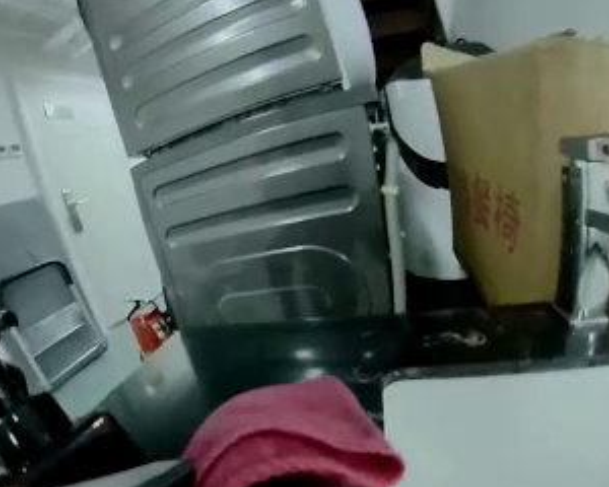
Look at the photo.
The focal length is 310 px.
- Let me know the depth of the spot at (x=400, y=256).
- Looks like 604 mm.
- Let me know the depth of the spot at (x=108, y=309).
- Looks like 2010 mm.
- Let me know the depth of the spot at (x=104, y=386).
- Looks like 1272 mm.
